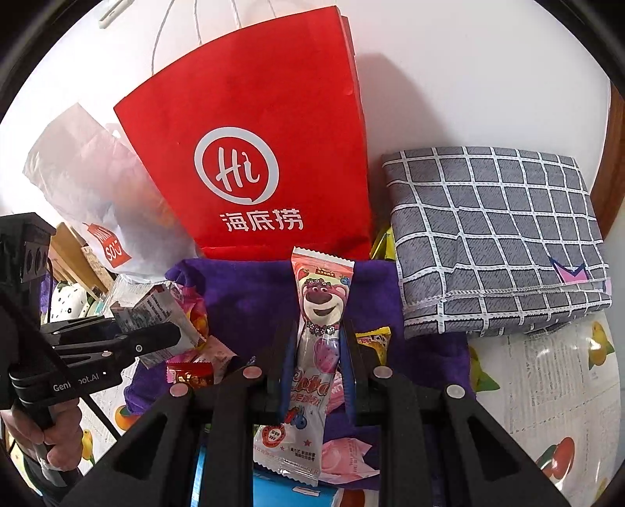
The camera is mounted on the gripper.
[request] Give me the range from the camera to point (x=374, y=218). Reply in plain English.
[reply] Somewhere near 0.280 metres.
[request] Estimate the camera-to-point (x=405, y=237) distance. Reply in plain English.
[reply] Roughly 0.219 metres.
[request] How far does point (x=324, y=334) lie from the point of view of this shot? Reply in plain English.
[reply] 0.108 metres, roughly.
